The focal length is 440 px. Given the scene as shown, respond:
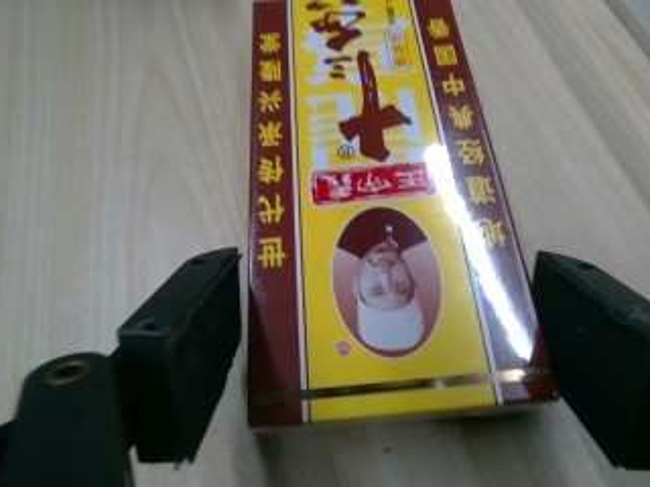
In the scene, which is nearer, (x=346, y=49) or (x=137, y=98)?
(x=346, y=49)

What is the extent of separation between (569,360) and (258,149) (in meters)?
0.077

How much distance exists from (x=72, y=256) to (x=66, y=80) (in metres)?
0.070

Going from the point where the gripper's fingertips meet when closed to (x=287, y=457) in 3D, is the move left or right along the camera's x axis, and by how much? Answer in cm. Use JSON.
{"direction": "left", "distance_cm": 2.1}

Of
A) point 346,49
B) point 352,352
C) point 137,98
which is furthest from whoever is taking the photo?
point 137,98

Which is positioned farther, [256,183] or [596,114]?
[596,114]

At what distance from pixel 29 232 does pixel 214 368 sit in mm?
91

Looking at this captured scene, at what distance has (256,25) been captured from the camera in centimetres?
12.4

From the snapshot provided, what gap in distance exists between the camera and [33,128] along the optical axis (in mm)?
148

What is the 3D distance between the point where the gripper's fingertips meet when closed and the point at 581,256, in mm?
56

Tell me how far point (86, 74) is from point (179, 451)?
5.60 inches

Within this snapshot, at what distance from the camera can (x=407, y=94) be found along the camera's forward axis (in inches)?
4.33

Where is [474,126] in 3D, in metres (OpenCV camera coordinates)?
(0.036, -0.028, 0.104)

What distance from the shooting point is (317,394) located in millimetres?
83

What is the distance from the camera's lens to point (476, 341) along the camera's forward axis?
85mm

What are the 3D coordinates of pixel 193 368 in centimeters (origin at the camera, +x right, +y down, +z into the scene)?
(-2.0, 1.9, 6.9)

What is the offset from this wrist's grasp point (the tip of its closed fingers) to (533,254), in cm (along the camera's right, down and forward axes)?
(4.3, -0.6, 0.4)

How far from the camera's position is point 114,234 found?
0.129 metres

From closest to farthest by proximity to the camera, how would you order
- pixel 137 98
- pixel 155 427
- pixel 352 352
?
1. pixel 155 427
2. pixel 352 352
3. pixel 137 98

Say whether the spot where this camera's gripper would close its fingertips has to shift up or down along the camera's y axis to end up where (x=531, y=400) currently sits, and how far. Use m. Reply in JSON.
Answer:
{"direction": "down", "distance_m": 0.017}

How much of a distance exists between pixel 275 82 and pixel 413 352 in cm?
7.6

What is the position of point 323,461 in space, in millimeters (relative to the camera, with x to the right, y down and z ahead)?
(0, 50, 100)

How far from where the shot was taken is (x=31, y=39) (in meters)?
0.166

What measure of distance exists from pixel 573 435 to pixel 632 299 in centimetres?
4.7

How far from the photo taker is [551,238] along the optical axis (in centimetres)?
11.8

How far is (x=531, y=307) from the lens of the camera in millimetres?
77
